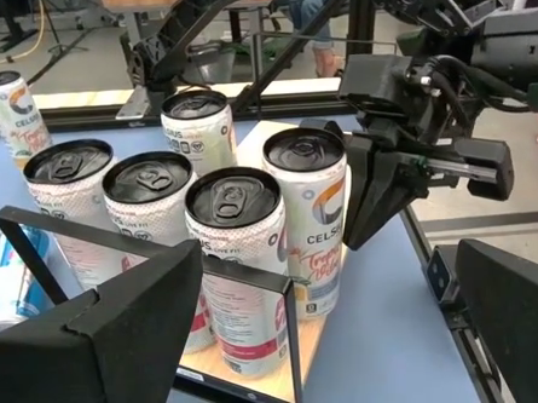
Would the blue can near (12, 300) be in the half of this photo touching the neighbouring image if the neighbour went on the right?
No
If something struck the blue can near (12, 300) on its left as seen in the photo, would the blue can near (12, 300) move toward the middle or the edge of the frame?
The middle
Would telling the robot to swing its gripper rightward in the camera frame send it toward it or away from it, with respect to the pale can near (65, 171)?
Away from it
